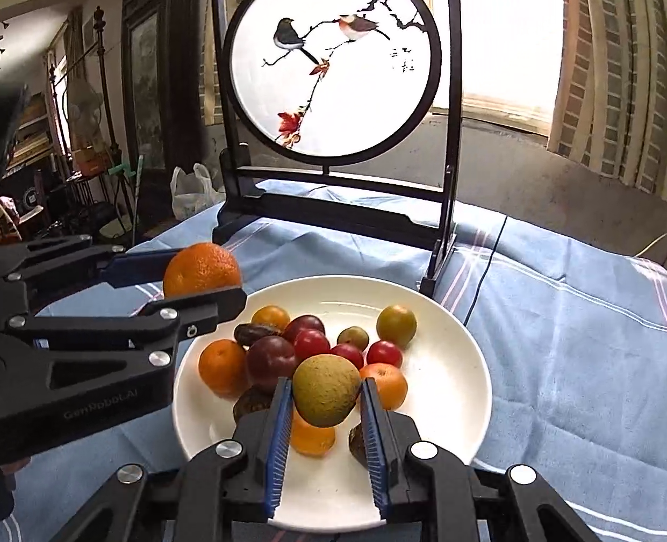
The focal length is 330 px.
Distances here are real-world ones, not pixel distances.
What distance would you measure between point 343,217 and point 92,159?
2764 mm

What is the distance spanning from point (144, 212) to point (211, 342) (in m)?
1.75

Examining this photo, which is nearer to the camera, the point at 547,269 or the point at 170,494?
the point at 170,494

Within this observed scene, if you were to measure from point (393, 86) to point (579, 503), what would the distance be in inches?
17.77

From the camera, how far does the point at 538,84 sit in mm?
743

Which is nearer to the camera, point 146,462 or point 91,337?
point 91,337

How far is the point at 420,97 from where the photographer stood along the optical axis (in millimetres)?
340

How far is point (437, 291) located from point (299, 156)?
0.847 feet

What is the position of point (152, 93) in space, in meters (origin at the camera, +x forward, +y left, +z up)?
(1.300, 0.887, 0.916)

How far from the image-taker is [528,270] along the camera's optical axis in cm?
41.4

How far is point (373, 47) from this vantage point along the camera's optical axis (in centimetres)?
32.7

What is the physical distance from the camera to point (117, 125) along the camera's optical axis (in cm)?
161.6

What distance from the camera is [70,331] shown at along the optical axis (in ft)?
0.27

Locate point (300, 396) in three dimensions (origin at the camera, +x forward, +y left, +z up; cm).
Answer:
(11.1, 1.2, -4.4)

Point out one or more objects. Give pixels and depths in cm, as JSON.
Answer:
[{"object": "round bird painting", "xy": [334, 62], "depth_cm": 35.4}, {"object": "small yellow-brown fruit", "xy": [325, 390], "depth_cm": 10.9}, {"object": "blue striped cloth", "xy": [594, 341], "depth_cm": 28.9}, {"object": "white plate", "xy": [454, 384], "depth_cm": 25.0}]

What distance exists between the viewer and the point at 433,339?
292mm

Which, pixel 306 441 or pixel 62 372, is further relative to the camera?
pixel 306 441

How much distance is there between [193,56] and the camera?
4.010 ft
